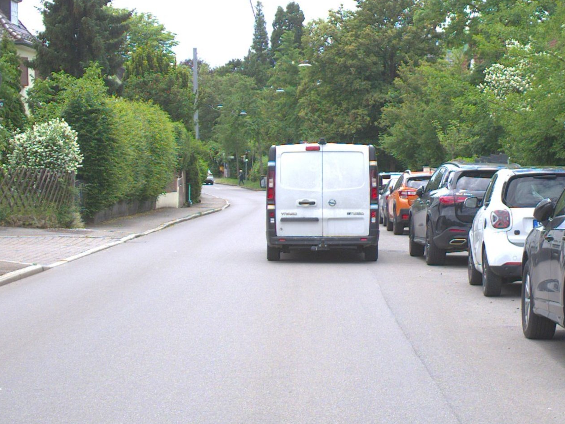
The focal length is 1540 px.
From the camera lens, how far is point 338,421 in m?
9.04

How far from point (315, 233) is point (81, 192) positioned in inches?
606

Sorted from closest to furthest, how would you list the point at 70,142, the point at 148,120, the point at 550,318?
the point at 550,318, the point at 70,142, the point at 148,120

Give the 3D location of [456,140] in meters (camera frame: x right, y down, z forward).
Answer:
(8.33, -3.39, 73.43)

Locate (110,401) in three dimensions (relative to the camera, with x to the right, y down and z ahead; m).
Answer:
(-1.08, 1.18, 9.78)

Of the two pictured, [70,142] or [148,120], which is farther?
[148,120]

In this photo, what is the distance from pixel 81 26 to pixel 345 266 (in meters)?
34.9

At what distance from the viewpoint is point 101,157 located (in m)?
42.2

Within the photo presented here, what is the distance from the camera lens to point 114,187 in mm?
42517

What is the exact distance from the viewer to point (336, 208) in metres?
24.3

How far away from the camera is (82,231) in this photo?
34530 mm

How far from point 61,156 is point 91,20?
19.9 m

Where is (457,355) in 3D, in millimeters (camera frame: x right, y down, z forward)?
(1384, 1127, 12206)

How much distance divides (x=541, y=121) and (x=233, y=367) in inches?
877

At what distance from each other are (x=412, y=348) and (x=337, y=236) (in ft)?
37.9

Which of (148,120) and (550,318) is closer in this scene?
(550,318)

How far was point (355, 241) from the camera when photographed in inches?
954

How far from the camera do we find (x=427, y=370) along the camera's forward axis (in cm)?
1133

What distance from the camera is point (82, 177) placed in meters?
38.6

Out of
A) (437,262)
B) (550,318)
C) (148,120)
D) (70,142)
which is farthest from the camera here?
(148,120)

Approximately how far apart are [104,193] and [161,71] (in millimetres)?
25022

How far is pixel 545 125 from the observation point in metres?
33.8
